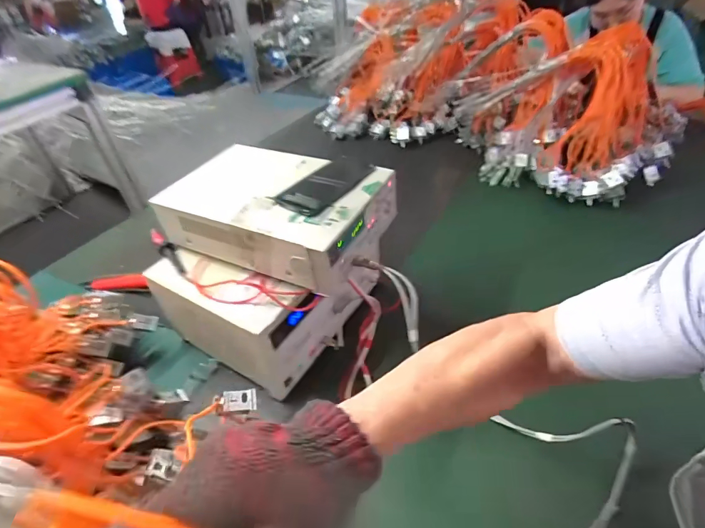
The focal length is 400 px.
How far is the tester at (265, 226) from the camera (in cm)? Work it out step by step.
Endpoints: (151, 198), (382, 236)
Real size ≈ 36.5 cm
Size in the image = √((382 − 151)² + (236 − 198)²) = 234 px
Distance from the camera = focal length × real size / size in the image = 400 × 36.5 / 234 = 62.4 cm
